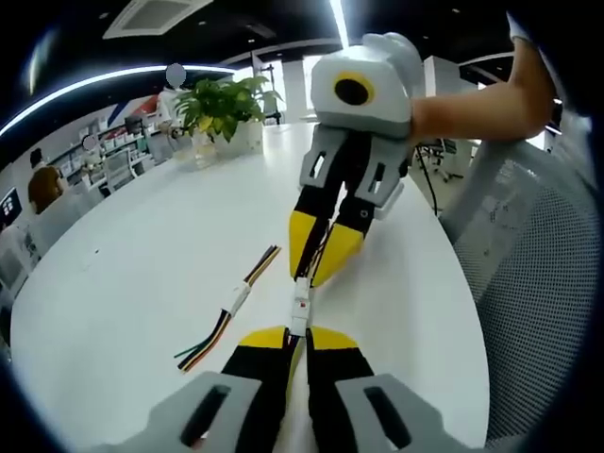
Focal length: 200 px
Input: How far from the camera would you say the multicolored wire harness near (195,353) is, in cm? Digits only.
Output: 12.5
